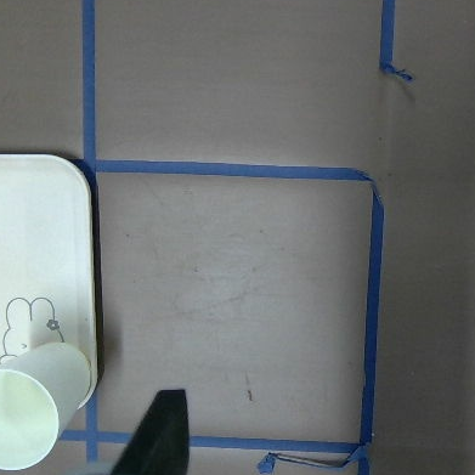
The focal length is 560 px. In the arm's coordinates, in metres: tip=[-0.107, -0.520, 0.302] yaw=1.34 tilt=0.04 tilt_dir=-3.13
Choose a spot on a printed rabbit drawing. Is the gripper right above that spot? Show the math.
Printed rabbit drawing: at (33, 326)
Where the gripper would land: (343, 240)
Offset right in the image ≈ -0.269 m
Offset up in the image ≈ -0.070 m
Image right, in the arm's axes = (cos(yaw), sin(yaw)) = (cos(1.34), sin(1.34)) = (0.229, 0.973)
Image up, in the arm's axes = (-sin(yaw), cos(yaw)) = (-0.973, 0.229)
Move = offset right * image right + offset up * image up = -0.269 * (0.229, 0.973) + (-0.070) * (-0.973, 0.229) = (0.007, -0.278) m
New position = tip + move = (-0.107, -0.520) + (0.007, -0.278) = (-0.100, -0.798) m
Distance to move = sqrt(0.007^2 + (-0.278)^2) = 0.278 m
Lined up (within 0.02 m)? 0.278 >= 0.02, so no
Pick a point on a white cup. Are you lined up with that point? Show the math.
White cup: at (17, 407)
Where the gripper would land: (343, 240)
Offset right in the image ≈ -0.273 m
Offset up in the image ≈ -0.132 m
Image right, in the arm's axes = (cos(yaw), sin(yaw)) = (cos(1.34), sin(1.34)) = (0.229, 0.973)
Image up, in the arm's axes = (-sin(yaw), cos(yaw)) = (-0.973, 0.229)
Move = offset right * image right + offset up * image up = -0.273 * (0.229, 0.973) + (-0.132) * (-0.973, 0.229) = (0.066, -0.296) m
New position = tip + move = (-0.107, -0.520) + (0.066, -0.296) = (-0.041, -0.816) m
Distance to move = sqrt(0.066^2 + (-0.296)^2) = 0.303 m
Lined up (within 0.02 m)? 0.303 >= 0.02, so no
